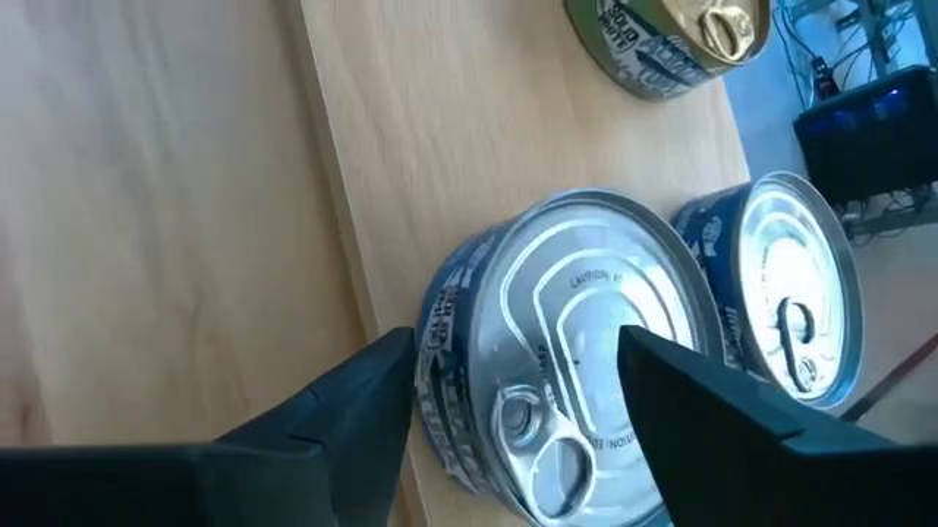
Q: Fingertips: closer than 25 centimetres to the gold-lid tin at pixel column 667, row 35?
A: yes
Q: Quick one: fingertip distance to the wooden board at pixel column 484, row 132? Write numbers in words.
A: seven centimetres
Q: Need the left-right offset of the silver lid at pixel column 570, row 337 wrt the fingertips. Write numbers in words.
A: right by one centimetre
